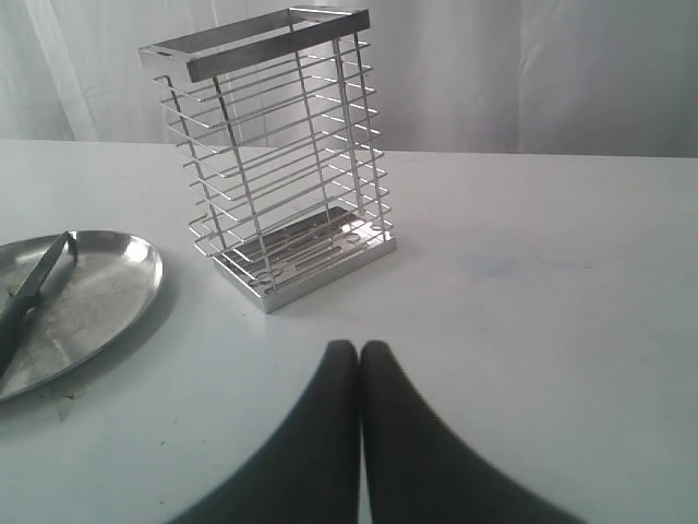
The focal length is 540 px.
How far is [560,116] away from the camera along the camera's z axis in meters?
0.733

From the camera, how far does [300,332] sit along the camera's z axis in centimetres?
43.4

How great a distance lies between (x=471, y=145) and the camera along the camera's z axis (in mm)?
803

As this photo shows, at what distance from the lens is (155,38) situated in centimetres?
91.8

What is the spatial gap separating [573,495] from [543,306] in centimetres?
16.8

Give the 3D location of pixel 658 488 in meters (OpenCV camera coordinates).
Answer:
(0.165, 0.132, 0.288)

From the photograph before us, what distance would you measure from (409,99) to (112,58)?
1.798ft

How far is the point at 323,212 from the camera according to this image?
604 mm

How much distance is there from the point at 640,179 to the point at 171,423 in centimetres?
55.2

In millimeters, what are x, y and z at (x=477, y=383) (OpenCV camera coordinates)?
(88, 98, 366)

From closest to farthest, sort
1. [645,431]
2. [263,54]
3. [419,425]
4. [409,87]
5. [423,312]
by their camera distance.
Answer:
1. [419,425]
2. [645,431]
3. [263,54]
4. [423,312]
5. [409,87]

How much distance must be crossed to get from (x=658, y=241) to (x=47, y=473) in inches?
20.39

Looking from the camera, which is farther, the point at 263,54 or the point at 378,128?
the point at 378,128

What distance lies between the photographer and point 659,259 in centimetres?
47.3

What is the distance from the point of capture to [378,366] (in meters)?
0.100

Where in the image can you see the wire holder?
(278, 153)

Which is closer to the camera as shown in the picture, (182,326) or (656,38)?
(182,326)

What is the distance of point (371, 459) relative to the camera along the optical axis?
0.070 metres
